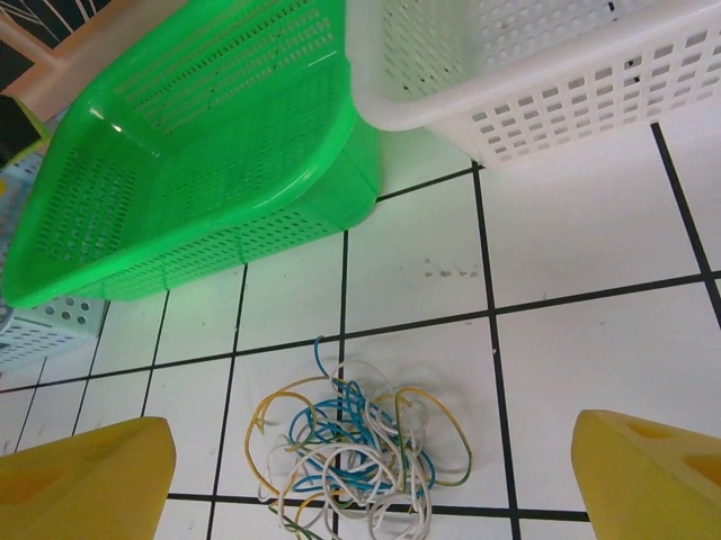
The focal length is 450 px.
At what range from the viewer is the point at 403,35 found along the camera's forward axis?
253 mm

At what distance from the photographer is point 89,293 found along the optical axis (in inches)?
15.20

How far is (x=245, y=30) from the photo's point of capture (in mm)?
411

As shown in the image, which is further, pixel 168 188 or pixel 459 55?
pixel 168 188

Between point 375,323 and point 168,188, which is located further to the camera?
point 168,188

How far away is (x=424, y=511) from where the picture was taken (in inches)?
8.84

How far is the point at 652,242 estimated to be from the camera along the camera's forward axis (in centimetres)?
21.9

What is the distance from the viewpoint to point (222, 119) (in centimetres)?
47.8

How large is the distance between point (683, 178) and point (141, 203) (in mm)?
456

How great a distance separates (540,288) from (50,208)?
41.2 cm

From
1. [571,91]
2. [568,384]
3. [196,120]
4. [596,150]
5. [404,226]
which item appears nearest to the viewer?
[571,91]

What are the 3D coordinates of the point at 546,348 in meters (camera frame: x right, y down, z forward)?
(0.095, 0.038, 0.227)

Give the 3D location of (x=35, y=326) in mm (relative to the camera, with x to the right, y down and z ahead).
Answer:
(-300, 48, 406)

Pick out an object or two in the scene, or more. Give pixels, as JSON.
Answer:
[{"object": "cables", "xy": [361, 450]}]

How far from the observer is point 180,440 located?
337mm

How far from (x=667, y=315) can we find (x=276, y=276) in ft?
0.837

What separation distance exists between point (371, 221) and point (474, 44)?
152 millimetres

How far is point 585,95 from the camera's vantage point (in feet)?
0.654
